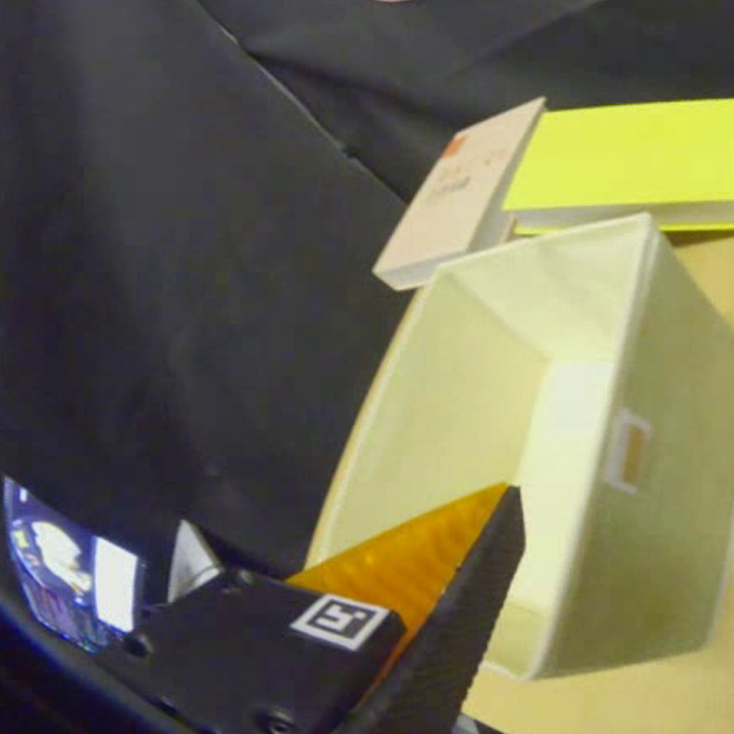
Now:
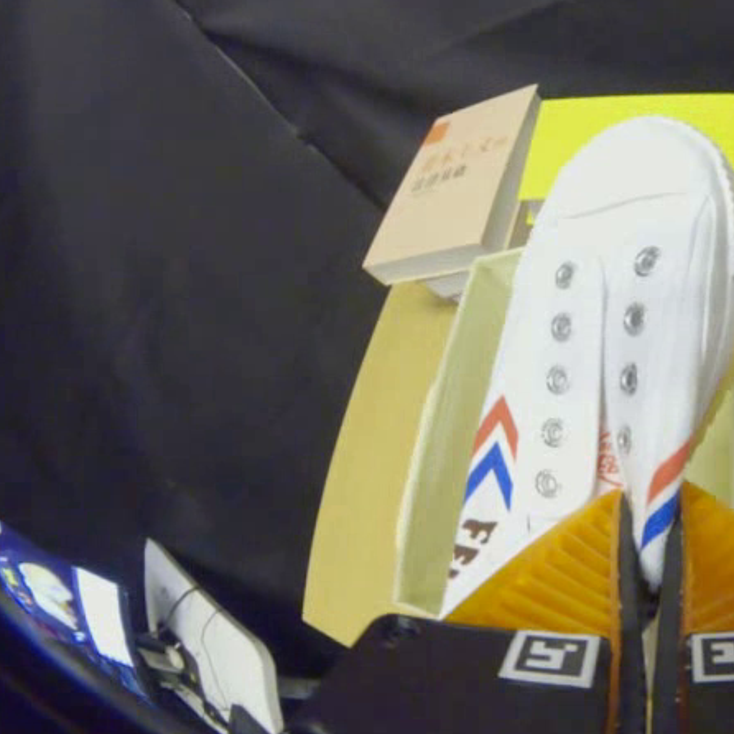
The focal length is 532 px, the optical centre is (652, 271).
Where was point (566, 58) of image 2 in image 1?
[583, 67]
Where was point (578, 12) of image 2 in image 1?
[589, 23]
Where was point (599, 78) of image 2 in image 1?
[612, 85]
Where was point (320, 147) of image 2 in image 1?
[362, 160]
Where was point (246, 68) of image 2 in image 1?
[289, 85]
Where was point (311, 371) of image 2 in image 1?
[352, 369]
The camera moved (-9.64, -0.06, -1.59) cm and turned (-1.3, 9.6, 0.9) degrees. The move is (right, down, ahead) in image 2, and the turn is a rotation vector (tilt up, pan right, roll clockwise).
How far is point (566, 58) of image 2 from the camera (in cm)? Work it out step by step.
Match in image 1: (583, 67)
Lens distortion: too large to triangulate
Depth: about 67.8 cm
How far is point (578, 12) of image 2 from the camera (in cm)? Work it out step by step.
Match in image 1: (589, 23)
Lens distortion: too large to triangulate
Depth: about 61.6 cm
